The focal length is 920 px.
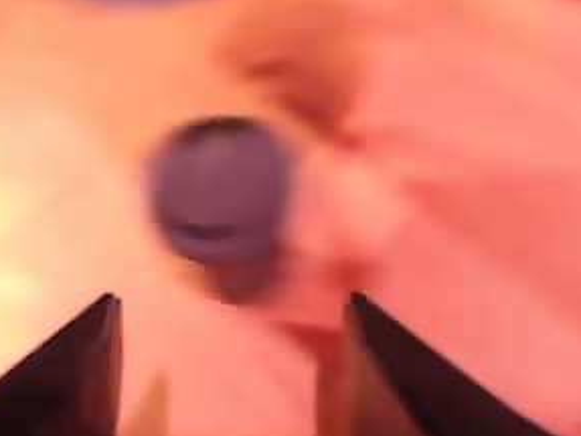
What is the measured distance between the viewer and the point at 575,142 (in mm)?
247

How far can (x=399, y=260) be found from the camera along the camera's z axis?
0.234 meters

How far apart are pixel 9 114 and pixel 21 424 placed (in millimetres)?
197

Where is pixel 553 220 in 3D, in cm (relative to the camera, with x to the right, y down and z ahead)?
(6.5, 0.0, 23.6)

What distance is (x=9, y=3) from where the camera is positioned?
301mm

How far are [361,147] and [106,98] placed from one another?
79 millimetres

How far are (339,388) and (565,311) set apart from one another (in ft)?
0.182

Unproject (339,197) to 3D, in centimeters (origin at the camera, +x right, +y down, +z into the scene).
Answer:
(1.3, -0.5, 24.6)

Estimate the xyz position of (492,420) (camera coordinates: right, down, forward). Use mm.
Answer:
(20, 20, 97)

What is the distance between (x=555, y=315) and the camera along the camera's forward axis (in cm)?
22.3

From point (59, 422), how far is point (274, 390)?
12.5 cm

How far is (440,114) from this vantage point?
0.843 feet

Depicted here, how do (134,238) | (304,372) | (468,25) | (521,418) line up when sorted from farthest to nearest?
(468,25) → (134,238) → (304,372) → (521,418)

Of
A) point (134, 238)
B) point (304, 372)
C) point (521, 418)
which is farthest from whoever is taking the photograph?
point (134, 238)

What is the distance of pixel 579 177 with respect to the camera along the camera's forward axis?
24.2 cm

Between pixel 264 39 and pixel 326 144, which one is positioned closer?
pixel 326 144

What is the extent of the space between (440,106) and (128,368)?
0.111m

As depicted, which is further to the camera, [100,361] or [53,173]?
[53,173]

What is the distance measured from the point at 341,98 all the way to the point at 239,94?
3.0 centimetres

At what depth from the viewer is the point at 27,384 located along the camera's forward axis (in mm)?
101

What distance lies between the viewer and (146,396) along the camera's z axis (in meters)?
0.221

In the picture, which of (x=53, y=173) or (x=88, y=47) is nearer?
(x=53, y=173)

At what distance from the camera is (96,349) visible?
110 millimetres
